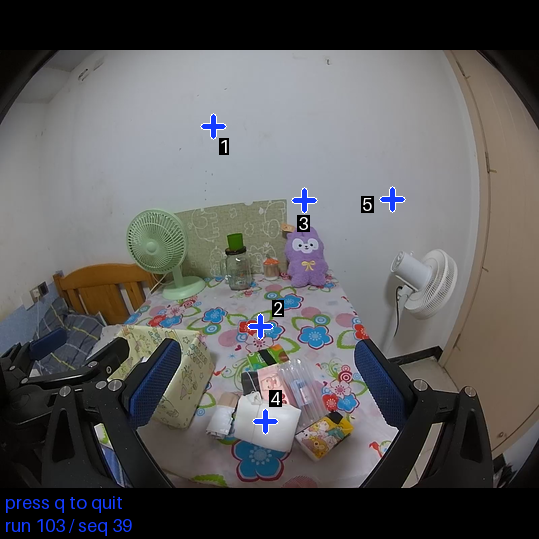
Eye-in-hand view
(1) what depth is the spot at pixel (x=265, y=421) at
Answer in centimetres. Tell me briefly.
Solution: I'd estimate 23.8 cm.
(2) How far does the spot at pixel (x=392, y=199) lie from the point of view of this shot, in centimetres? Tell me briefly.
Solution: 68.8 cm, roughly.
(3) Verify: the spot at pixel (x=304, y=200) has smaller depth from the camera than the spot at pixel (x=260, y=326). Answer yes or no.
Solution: No.
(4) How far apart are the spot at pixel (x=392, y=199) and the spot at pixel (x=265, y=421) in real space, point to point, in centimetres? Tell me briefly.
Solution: I get 85.9 cm.
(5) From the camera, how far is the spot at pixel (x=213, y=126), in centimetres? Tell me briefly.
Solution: 59.7 cm, roughly.
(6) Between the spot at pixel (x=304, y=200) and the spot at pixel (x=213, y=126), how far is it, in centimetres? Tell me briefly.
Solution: They're about 45.2 cm apart.
